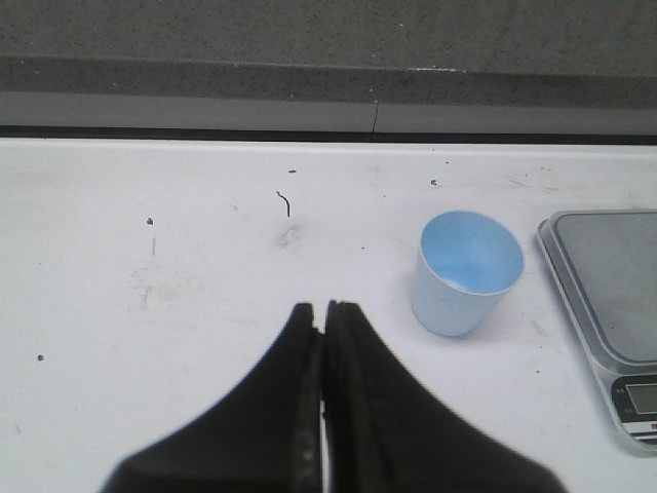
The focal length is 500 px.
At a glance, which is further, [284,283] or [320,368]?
[284,283]

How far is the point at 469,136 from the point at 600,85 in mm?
133

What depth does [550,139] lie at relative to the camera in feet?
1.884

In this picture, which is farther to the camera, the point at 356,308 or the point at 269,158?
the point at 269,158

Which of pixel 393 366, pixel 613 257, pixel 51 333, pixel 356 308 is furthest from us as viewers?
pixel 613 257

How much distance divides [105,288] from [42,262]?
0.063 metres

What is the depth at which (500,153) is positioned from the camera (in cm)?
55.5

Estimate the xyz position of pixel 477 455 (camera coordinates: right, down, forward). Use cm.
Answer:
(1.8, 2.9, 6.3)

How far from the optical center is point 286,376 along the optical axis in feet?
0.282

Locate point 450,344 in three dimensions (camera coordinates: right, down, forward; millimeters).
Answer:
(97, 97, 406)

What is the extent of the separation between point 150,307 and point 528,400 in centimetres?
30.1

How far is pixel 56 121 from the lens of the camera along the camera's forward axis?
20.52 inches

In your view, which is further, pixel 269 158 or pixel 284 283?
pixel 269 158

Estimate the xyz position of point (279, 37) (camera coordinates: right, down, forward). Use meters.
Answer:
(-0.049, -0.184, 0.501)

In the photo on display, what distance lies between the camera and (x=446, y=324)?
0.391 m

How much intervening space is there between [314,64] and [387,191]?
14.2 cm

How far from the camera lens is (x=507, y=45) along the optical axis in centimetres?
51.8

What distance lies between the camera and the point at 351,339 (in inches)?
3.94

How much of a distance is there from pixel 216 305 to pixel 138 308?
0.201 ft

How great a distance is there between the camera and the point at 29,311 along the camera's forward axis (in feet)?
1.310

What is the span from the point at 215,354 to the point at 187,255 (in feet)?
0.327

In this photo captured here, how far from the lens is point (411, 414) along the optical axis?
0.073 meters

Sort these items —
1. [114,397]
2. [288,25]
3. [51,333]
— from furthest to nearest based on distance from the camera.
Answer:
[288,25], [51,333], [114,397]
